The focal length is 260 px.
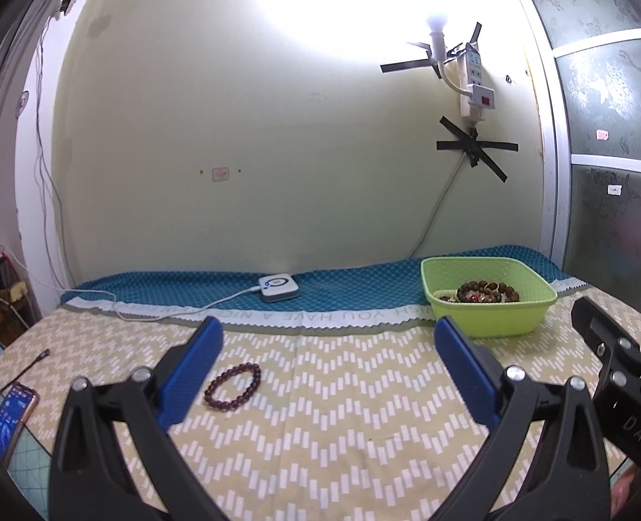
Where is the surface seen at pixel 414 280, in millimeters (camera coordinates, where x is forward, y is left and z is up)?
(442, -168, -36)

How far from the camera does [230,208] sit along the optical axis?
45.7 cm

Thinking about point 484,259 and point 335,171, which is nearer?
point 484,259

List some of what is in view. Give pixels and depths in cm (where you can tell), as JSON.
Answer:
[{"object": "dark red bead bracelet", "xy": [233, 386]}, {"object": "phone", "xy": [9, 417]}, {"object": "power strip", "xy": [473, 82], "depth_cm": 35.0}, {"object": "white charger box", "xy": [279, 287], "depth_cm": 42.0}, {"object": "green basket", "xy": [488, 317], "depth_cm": 22.6}, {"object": "zigzag-patterned cloth", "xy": [345, 405], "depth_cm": 19.3}]

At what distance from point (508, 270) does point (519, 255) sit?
0.203m

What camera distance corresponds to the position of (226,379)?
0.227 metres

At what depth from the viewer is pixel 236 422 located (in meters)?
0.176

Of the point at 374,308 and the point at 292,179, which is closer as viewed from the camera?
the point at 374,308

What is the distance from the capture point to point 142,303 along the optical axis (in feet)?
1.312

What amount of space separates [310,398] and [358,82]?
0.493m

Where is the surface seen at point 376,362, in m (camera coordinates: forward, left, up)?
(0.242, -0.056, -0.104)

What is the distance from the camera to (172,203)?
0.449m

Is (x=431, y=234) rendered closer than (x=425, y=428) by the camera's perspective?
No

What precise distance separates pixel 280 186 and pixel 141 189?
0.307 metres

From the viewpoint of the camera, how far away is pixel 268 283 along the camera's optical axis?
44.2cm

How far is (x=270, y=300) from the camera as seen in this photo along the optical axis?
40.1cm

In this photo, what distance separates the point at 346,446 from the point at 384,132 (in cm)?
47.0

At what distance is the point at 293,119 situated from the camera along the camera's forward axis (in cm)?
41.3
